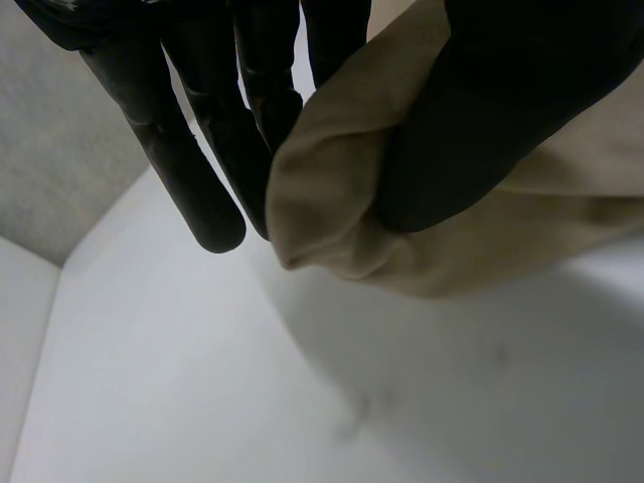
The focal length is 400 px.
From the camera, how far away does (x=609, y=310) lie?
0.110 m

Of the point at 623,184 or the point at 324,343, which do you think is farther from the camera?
the point at 324,343

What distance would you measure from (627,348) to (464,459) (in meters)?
0.052

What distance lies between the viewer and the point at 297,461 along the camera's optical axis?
14.5cm

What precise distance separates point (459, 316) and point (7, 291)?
0.559 metres

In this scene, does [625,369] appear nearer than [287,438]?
Yes

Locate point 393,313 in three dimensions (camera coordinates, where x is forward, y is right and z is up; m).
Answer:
(0.154, 0.028, -0.027)

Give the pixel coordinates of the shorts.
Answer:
[342,192]

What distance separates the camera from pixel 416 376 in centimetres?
13.4

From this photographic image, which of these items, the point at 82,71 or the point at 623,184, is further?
the point at 82,71

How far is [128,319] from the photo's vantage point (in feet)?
1.075

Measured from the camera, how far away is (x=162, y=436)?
20.8 cm

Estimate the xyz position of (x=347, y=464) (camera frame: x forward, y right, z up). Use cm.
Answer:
(13.1, 0.8, -7.4)

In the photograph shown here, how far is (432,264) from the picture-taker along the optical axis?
0.143 m

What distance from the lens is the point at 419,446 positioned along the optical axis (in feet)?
0.393

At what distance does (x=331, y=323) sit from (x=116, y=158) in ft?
1.791

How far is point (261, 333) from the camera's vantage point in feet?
0.658

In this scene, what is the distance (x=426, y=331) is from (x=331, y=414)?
0.047 m
